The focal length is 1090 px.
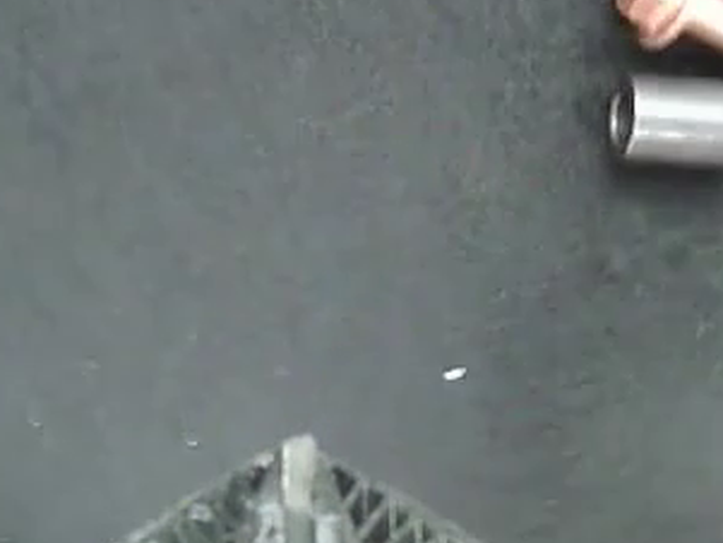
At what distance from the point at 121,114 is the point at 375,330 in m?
0.068

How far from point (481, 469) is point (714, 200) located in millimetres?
78

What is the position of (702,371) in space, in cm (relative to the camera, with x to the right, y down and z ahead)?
(7.6, 2.2, 23.9)

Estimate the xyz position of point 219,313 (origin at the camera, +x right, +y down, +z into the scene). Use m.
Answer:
(-0.030, 0.009, 0.230)

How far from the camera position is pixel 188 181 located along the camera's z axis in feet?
0.723

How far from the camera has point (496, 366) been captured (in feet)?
0.776

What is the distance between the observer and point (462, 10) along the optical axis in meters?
0.212

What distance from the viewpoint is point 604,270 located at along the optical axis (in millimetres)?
230

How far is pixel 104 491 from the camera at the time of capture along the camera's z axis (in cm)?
24.3

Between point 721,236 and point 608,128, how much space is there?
0.114ft

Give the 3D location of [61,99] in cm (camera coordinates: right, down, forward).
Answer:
(-5.7, -3.3, 21.4)

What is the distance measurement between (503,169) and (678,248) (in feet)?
0.137

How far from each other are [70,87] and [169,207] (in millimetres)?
29

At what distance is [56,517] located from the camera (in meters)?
0.245

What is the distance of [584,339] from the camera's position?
235 millimetres

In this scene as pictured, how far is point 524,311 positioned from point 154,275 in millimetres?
78

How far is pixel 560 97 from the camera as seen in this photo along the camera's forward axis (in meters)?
0.218

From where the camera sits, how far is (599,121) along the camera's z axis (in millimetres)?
220
